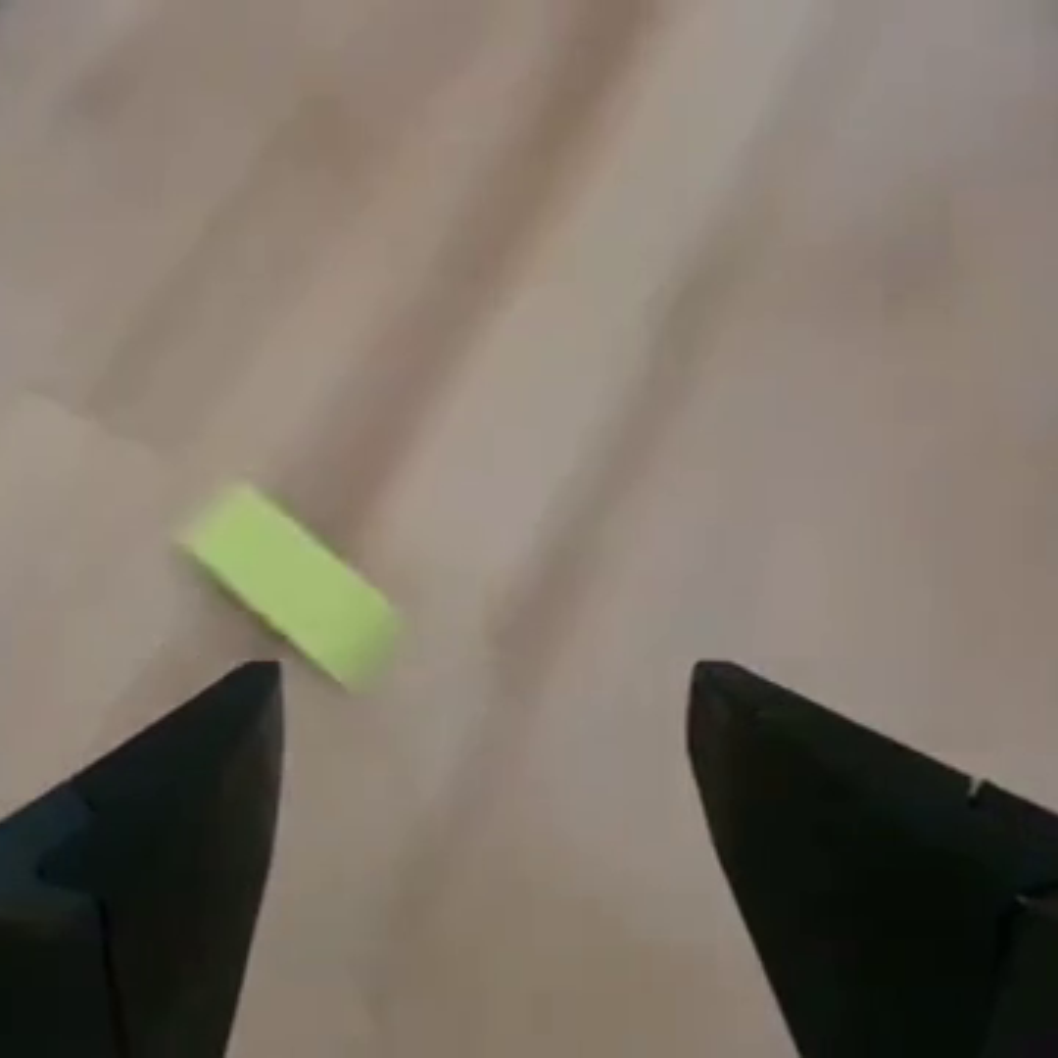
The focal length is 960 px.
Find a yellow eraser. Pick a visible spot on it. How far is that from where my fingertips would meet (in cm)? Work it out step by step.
Where the fingertips would meet: pixel (483, 699), depth ≈ 10.9 cm
Yellow eraser: pixel (248, 542), depth ≈ 20.7 cm
Forward = object depth − fingertip depth = 20.7 − 10.9 = 9.8 cm
Right of the fingertips ≈ -4.1 cm
Down from the fingertips ≈ -1.7 cm
Straight-line distance = √(forward² + right² + down²) = √(9.8² + (-4.1)² + (-1.7)²) = 10.8 cm
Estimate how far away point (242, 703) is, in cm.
9.2
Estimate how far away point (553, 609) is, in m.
0.203
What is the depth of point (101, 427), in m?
0.227
